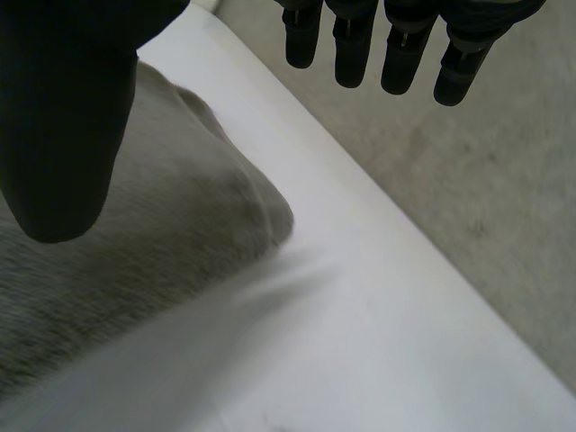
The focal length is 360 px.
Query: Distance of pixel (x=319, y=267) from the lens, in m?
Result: 0.324
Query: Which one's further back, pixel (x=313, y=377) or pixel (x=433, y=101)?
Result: pixel (x=433, y=101)
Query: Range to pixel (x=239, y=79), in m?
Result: 0.587
